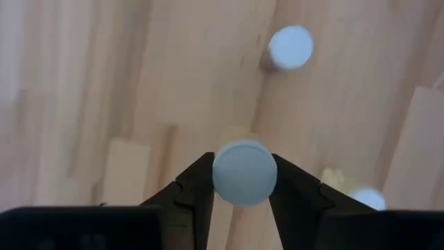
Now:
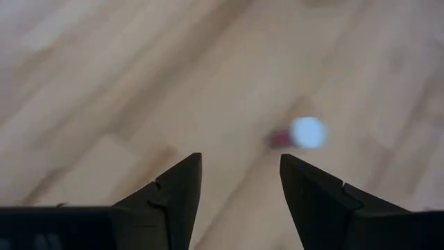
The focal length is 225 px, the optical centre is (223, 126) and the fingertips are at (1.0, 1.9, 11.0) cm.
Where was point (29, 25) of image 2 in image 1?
out of view
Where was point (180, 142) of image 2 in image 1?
[178, 116]
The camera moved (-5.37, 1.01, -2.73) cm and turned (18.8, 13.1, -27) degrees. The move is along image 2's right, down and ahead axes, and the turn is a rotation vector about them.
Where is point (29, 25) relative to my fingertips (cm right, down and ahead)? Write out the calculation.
In image 1: out of view, so can't triangulate
Depth ≈ 20.7 cm
Right of the camera ≈ -18.1 cm
Down from the camera ≈ -9.4 cm
Offset = (right, down, depth) - fingertips = (-18.1, -9.4, 20.7) - (1.0, 1.9, 11.0) = (-19.1, -11.3, 9.7) cm
Between the fingers? no
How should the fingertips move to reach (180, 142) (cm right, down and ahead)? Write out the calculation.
In image 1: (178, 116)
Lens distortion: small
With the camera's turn undone = (178, 116) rotated by (-18.8, -13.1, 27) degrees = (113, 156)
Shift in x = 113 - 180 = -67 px
Pixels from centre = 113 - 223 = -110 px
Depth = (focal length * move right - pixels from centre * move ahead) / shift = (225 * (-5.37) - (-110) * (-2.73)) / (-67) = (-1208.25 - 300.3) / (-67) = -1508.55 / (-67) = 22.5 cm
Right of the camera = (x - centre x) * depth / focal length = (180 - 223) * 22.5 / 225 = -4.3 cm
Down from the camera = (y - centre y) * depth / focal length = (142 - 126) * 22.5 / 225 = 1.6 cm
Offset = (right, down, depth) - fingertips = (-4.3, 1.6, 22.5) - (1.0, 1.9, 11.0) = (-5.3, -0.3, 11.5) cm
Between the fingers? no
